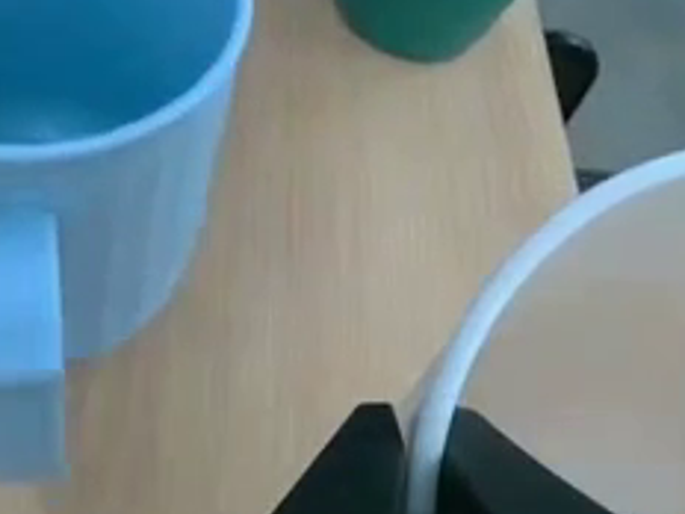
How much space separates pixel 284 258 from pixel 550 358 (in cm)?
13.3

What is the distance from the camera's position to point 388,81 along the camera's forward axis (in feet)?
1.008

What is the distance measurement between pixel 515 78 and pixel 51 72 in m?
0.160

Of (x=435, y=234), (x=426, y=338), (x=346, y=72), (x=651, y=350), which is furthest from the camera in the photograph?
(x=346, y=72)

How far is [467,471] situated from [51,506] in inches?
5.71

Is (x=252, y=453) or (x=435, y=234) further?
(x=435, y=234)

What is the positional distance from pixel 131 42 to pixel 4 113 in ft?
0.155

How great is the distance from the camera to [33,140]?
9.52 inches

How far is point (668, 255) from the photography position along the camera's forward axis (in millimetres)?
128

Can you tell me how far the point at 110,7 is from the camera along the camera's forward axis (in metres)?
0.207

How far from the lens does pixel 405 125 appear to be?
0.977ft

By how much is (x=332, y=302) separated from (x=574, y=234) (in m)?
0.149

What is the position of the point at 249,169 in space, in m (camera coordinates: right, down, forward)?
(-0.026, -0.025, 0.272)

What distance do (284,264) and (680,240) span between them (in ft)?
0.473

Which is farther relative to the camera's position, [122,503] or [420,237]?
[420,237]

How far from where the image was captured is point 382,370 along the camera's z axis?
0.247 m

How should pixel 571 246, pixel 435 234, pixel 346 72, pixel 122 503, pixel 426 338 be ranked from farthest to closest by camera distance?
pixel 346 72 > pixel 435 234 > pixel 426 338 > pixel 122 503 > pixel 571 246

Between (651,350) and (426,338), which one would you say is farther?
(426,338)

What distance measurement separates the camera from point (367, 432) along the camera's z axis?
0.314 feet

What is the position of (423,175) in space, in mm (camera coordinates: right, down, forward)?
(24, -24, 288)

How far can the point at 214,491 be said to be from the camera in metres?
0.219

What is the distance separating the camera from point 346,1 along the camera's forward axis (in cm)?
31.0

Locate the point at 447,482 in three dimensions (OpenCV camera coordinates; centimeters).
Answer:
(1.0, 2.2, 9.2)
